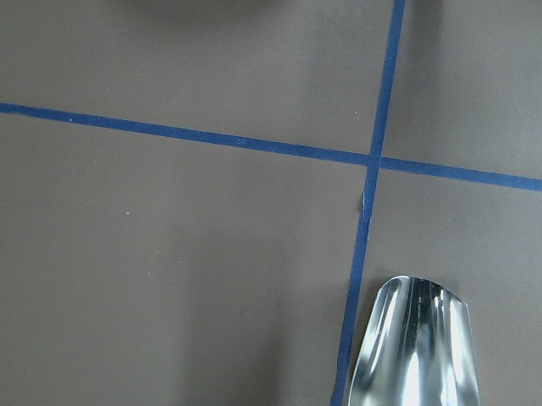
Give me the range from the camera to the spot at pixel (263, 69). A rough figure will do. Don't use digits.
thirty-six centimetres
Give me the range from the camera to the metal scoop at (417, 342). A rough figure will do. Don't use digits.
thirty-three centimetres
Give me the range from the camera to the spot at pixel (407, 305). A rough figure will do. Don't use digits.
thirty-three centimetres
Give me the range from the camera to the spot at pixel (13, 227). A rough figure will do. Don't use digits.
thirty-seven centimetres
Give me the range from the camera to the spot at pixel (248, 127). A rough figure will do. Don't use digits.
thirty-six centimetres
